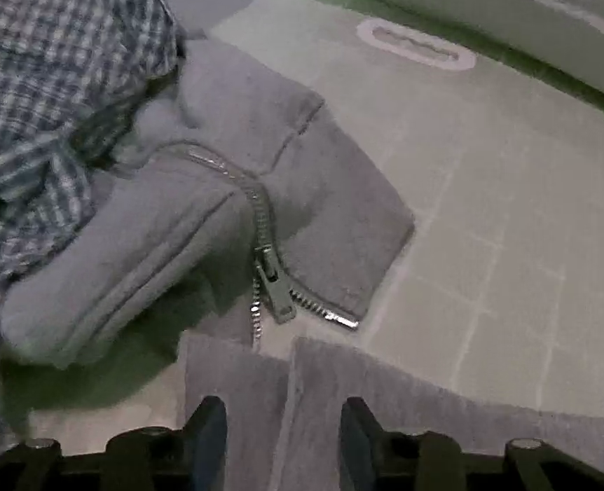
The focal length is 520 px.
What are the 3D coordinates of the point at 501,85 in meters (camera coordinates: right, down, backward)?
(0.152, -0.124, -0.367)

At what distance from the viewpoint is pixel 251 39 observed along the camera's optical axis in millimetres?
371

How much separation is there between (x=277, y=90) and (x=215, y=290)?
143mm

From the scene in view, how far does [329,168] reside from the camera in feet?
0.853

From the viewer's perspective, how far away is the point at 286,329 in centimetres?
20.2

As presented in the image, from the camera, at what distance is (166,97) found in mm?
268

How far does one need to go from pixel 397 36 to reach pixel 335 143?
0.176 meters

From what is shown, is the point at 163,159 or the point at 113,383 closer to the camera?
the point at 113,383

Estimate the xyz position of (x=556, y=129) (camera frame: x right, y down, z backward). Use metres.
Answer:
(0.182, -0.086, -0.340)

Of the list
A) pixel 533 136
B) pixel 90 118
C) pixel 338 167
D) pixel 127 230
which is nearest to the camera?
pixel 127 230

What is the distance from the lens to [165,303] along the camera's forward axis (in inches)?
7.43

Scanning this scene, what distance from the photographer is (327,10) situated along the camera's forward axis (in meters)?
0.418

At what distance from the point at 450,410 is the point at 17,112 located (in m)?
0.225

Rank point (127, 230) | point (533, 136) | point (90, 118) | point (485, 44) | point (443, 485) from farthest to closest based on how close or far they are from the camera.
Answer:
1. point (485, 44)
2. point (533, 136)
3. point (90, 118)
4. point (127, 230)
5. point (443, 485)

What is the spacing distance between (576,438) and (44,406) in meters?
0.199

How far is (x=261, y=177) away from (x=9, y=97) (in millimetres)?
130

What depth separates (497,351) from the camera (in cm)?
20.6

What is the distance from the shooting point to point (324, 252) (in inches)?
8.88

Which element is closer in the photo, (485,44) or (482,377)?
(482,377)

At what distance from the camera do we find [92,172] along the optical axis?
0.229 m

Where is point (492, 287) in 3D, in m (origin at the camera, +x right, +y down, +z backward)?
(0.088, 0.018, -0.231)

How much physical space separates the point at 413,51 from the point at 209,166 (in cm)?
25.1

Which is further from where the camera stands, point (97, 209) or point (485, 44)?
point (485, 44)
